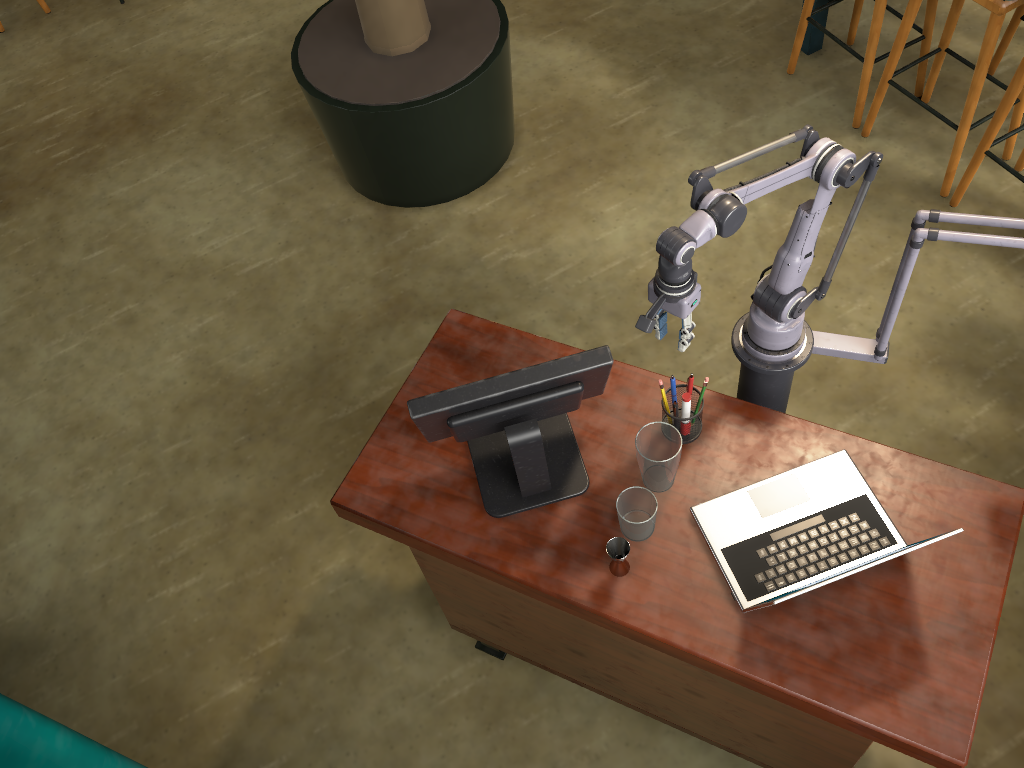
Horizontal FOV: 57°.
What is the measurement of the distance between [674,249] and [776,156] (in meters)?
2.29

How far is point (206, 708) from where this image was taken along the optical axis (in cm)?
264.2

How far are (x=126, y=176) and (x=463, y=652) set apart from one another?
8.331ft

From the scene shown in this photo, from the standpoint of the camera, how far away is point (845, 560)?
1713mm

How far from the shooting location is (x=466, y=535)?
1854mm

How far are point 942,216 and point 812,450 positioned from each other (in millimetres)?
497

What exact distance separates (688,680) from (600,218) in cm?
195.7

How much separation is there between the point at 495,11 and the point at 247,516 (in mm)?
1966

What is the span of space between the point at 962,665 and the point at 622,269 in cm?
197.3

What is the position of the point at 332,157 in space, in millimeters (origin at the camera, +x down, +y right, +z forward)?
(-920, -729, 3846)

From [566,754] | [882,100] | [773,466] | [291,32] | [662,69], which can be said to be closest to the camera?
[773,466]

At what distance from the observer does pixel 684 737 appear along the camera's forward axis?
2.44 m

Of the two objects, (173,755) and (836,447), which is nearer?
(836,447)

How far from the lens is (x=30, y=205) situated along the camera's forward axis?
12.845ft

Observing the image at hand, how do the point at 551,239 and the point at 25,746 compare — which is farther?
the point at 551,239

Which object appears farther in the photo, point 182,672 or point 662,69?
point 662,69

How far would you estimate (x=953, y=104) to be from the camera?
3.57 metres

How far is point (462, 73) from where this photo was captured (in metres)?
3.24

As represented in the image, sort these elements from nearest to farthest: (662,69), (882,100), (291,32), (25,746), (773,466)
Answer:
(25,746), (773,466), (882,100), (662,69), (291,32)

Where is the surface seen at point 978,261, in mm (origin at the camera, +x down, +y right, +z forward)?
(-408, 1555, 3158)

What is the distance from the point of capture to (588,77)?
3922 millimetres

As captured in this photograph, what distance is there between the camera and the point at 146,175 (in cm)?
392.8

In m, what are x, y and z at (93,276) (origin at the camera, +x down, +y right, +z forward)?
(-0.413, -1.608, 3.640)
